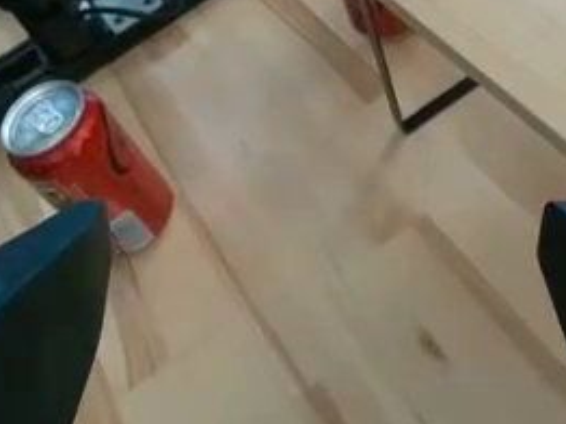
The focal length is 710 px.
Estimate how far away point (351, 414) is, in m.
0.376
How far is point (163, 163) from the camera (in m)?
0.530
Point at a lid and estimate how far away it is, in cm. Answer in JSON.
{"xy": [44, 115], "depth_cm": 41.5}
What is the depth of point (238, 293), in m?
0.442
